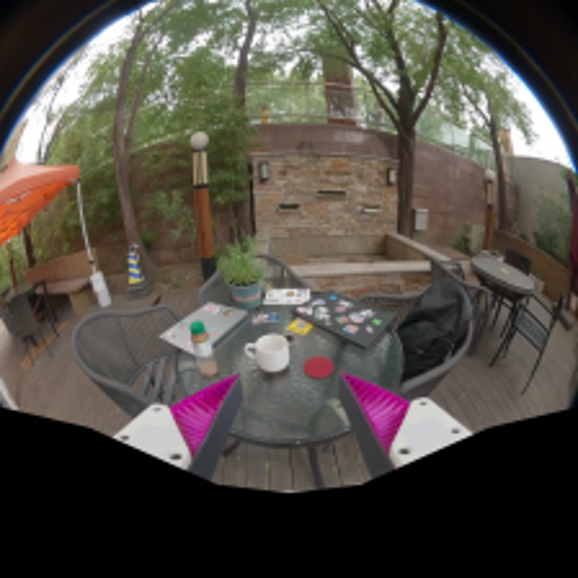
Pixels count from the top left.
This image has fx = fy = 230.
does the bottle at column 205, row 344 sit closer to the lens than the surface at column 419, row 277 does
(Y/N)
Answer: Y
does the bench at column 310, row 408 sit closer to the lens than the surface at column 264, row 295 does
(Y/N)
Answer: Y
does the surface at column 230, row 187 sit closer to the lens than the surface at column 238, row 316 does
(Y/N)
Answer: N
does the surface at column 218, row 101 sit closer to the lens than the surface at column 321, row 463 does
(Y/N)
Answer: N
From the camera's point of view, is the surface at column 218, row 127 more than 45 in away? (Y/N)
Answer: Y
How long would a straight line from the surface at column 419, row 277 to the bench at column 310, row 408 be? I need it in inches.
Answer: 97.4 in
